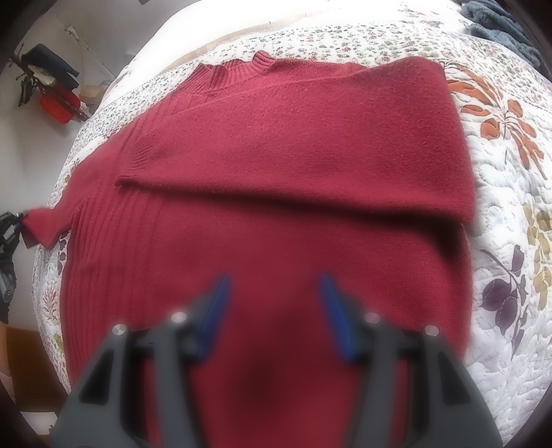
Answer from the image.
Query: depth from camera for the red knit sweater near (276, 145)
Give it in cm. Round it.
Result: 16
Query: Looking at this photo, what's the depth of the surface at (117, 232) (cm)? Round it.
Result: 19
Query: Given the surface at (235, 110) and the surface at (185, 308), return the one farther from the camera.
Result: surface at (235, 110)
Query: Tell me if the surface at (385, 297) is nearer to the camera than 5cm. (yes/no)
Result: no
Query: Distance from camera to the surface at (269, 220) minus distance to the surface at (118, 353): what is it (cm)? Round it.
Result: 9
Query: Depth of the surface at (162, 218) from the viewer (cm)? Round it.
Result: 17
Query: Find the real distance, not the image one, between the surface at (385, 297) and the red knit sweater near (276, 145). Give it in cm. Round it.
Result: 14
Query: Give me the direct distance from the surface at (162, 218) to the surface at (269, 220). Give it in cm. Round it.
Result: 10
